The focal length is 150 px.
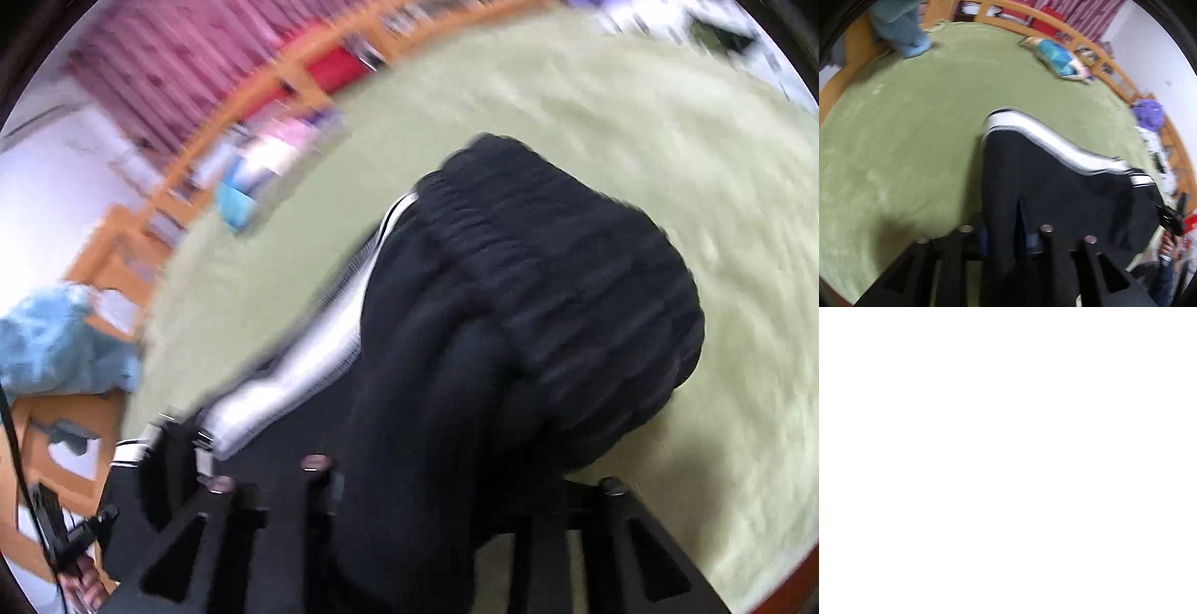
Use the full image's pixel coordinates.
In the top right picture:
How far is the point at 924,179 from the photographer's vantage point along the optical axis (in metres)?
0.155

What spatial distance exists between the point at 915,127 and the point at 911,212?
0.123 m

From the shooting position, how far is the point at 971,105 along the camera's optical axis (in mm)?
241

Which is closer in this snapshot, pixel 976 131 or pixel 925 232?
pixel 925 232

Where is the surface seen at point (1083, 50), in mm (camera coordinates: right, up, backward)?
(1011, 1483, -1249)

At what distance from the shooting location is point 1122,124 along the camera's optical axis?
610 millimetres

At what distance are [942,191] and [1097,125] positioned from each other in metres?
0.486

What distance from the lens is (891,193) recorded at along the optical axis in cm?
13.0

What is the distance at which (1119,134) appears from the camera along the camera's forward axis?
1.632 ft

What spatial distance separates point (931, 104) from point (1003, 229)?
225 millimetres

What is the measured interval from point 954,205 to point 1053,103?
343 millimetres

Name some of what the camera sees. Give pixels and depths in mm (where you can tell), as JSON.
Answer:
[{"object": "black pants", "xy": [1055, 189]}, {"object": "green bed", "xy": [901, 142], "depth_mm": 164}]

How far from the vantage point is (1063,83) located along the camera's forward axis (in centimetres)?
47.7

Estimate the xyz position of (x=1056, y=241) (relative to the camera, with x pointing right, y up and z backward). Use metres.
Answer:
(0.027, -0.041, -0.067)

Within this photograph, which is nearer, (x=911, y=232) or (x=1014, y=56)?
(x=911, y=232)

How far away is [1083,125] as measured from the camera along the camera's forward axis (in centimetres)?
36.0

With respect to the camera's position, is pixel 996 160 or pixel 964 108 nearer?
pixel 996 160

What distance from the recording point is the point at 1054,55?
1.510 feet
